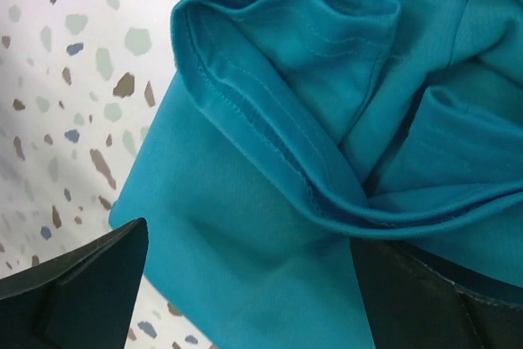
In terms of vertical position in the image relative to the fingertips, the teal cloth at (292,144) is further up.
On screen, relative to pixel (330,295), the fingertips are higher.
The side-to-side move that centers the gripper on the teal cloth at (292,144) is 16mm right.
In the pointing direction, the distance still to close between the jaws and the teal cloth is 9mm.
